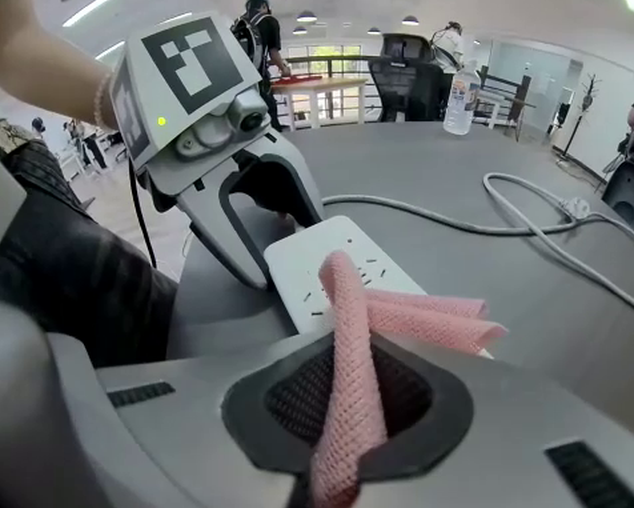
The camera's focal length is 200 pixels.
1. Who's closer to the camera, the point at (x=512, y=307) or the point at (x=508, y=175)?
Between the point at (x=508, y=175) and the point at (x=512, y=307), the nearer to the camera turns out to be the point at (x=512, y=307).
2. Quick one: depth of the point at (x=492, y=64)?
From the viewpoint of this photo, the point at (x=492, y=64) is 226 cm away.
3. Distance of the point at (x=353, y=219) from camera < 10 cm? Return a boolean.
False
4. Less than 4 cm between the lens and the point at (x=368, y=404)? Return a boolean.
False
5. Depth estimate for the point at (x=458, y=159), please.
The depth at the point at (x=458, y=159) is 31 cm.
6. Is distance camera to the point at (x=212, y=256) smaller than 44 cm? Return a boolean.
True
